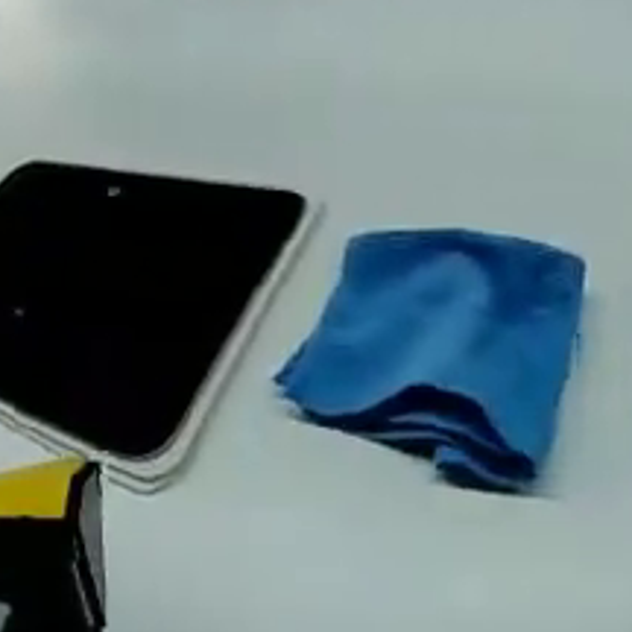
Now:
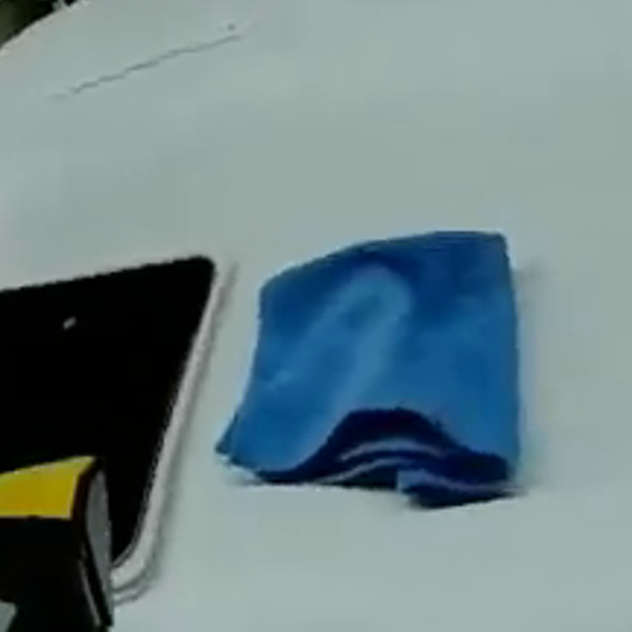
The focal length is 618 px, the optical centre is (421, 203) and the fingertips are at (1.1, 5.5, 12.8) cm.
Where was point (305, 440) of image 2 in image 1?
[361, 395]
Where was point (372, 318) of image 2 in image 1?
[449, 301]
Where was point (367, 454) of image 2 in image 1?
[414, 424]
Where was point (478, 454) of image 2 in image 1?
[513, 452]
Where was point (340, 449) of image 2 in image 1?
[392, 412]
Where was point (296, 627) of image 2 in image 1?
[309, 558]
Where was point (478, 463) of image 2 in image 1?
[511, 459]
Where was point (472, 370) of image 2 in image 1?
[527, 375]
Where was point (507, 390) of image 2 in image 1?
[551, 401]
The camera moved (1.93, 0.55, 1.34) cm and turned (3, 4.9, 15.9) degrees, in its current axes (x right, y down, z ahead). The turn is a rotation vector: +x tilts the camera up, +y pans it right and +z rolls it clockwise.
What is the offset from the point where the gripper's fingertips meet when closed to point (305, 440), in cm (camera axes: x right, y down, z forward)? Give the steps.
In image 1: (361, 395)
Lens distortion: too large to triangulate
Estimated depth ≈ 18.3 cm
Right of the camera ≈ -3.7 cm
Down from the camera ≈ 7.5 cm
From the fingertips = (right, down, depth) − fingertips = (-3.7, 7.5, 18.3) − (1.1, 5.5, 12.8) = (-4.8, 2.0, 5.5) cm
Is that point where the fingertips would close? no
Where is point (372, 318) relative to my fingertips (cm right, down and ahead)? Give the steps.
In image 1: (449, 301)
Lens distortion: small
With the camera's turn undone = (449, 301) rotated by (-3, -4.9, -15.9) degrees = (427, 330)
Shift in x = 427 − 372 = 55 px
Pixels from centre = 427 − 421 = 6 px
Depth = (focal length × move right − pixels from centre × move ahead) ÷ shift = (618 × 1.93 − 6 × 1.34) ÷ 55 = (1192.74 − 8.04) ÷ 55 = 1184.7 ÷ 55 = 21.5 cm
Right of the camera = (x − centre x) × depth ÷ focal length = (372 − 421) × 21.5 ÷ 618 = -1.7 cm
Down from the camera = (y − centre y) × depth ÷ focal length = (318 − 203) × 21.5 ÷ 618 = 4.0 cm
From the fingertips = (right, down, depth) − fingertips = (-1.7, 4.0, 21.5) − (1.1, 5.5, 12.8) = (-2.8, -1.5, 8.7) cm
Is that point where the fingertips would close? no
